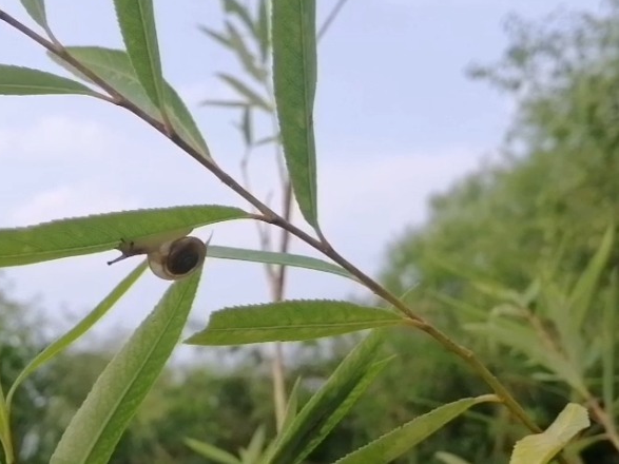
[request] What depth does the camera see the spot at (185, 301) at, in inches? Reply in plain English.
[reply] From the lens, the spot at (185, 301) is about 13.3 in away.
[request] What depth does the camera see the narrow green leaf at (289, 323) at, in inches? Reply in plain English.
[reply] From the lens, the narrow green leaf at (289, 323) is about 13.5 in away.
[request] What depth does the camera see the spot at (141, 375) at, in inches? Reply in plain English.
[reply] From the lens, the spot at (141, 375) is about 13.5 in away.
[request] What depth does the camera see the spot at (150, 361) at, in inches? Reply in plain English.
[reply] From the lens, the spot at (150, 361) is about 13.5 in away.
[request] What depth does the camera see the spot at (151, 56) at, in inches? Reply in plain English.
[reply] From the lens, the spot at (151, 56) is about 12.9 in away.
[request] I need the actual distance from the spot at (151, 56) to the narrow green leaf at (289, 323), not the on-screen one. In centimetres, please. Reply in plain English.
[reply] The narrow green leaf at (289, 323) lies at a distance from the spot at (151, 56) of about 7.6 cm.
